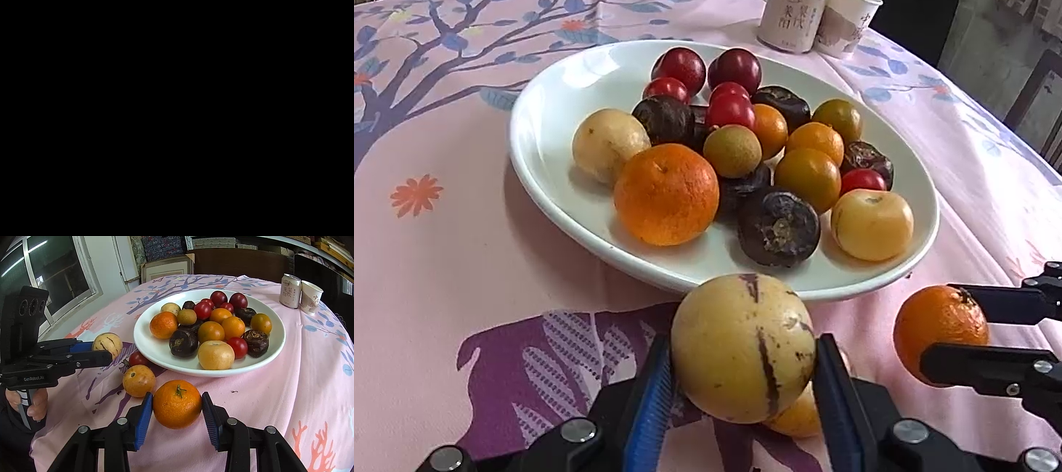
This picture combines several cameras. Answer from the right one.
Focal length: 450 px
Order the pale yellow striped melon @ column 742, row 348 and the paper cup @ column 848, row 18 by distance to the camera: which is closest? The pale yellow striped melon.
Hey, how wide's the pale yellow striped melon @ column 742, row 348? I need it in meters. About 0.036m.
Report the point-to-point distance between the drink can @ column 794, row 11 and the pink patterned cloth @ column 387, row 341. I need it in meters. About 0.465m.
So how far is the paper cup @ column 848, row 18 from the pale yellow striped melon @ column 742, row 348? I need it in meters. About 0.471m.
